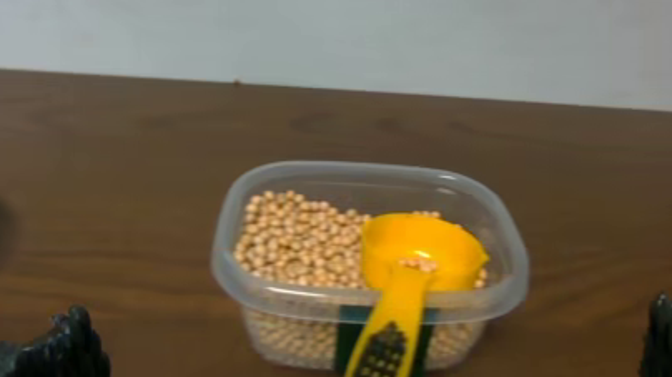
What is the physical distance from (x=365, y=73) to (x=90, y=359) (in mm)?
544

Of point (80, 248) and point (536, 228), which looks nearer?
point (80, 248)

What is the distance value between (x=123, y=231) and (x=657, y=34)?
60.8 cm

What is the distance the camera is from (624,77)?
632mm

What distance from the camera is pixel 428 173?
33.3 cm

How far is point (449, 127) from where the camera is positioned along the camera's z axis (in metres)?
0.56

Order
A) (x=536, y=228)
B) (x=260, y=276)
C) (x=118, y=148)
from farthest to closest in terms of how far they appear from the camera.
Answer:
(x=118, y=148) > (x=536, y=228) > (x=260, y=276)

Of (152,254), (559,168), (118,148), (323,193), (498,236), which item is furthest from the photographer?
(559,168)

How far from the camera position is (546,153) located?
0.54m

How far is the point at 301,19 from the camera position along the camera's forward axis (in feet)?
1.88

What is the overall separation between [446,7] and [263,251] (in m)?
0.40

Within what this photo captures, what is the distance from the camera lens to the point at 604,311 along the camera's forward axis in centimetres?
35.1

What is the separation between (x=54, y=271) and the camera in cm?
34.3

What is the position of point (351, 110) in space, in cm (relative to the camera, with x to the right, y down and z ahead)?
(1.8, -8.4, 57.4)

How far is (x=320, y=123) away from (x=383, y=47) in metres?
0.13

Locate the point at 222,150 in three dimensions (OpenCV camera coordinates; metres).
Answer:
(-0.100, -0.034, 0.484)

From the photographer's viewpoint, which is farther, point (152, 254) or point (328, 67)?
point (328, 67)

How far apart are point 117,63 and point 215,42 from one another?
0.11m

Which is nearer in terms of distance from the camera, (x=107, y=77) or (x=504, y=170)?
(x=504, y=170)

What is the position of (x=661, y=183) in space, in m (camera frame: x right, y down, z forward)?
(0.314, -0.005, 0.504)

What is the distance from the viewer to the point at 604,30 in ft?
1.97

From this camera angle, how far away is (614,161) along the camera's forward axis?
21.05 inches

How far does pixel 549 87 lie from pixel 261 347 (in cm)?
50.1
